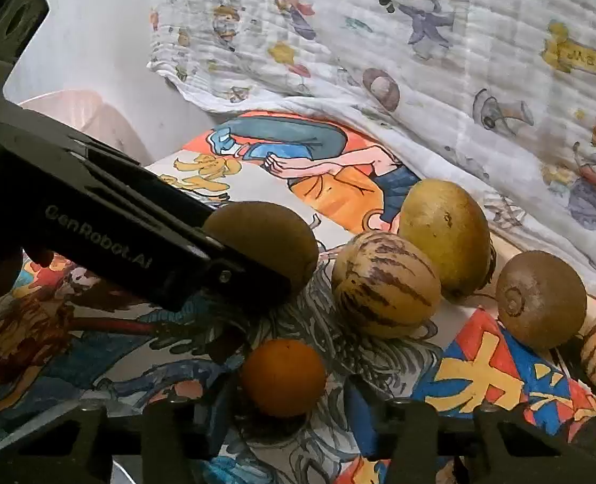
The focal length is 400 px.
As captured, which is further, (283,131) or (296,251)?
(283,131)

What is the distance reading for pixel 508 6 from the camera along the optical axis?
0.657 feet

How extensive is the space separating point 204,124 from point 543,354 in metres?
0.52

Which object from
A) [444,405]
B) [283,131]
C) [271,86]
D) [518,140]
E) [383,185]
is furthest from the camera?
[271,86]

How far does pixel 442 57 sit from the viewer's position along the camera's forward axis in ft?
0.84

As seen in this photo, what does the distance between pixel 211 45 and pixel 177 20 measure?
0.287 feet

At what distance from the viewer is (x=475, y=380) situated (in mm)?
176

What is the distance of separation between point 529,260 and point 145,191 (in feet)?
0.71

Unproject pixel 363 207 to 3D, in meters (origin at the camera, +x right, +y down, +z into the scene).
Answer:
(0.046, -0.025, 0.283)

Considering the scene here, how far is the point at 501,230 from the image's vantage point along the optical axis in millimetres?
259

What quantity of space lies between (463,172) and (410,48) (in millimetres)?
103

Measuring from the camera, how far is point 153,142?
70.2cm

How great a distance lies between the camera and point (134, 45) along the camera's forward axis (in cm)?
60.7

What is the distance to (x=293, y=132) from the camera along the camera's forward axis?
34.0cm

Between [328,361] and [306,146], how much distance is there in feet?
0.65

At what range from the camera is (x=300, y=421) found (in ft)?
0.51

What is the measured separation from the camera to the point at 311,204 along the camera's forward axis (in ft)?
0.92

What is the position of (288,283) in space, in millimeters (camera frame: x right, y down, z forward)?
(-4, 17, 165)

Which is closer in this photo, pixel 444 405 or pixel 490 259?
pixel 444 405

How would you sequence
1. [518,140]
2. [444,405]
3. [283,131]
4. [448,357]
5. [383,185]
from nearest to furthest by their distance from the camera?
[444,405]
[448,357]
[518,140]
[383,185]
[283,131]

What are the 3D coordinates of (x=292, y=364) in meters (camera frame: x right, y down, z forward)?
(-0.002, 0.047, 0.149)

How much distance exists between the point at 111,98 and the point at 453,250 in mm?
811

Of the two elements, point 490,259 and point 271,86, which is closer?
point 490,259
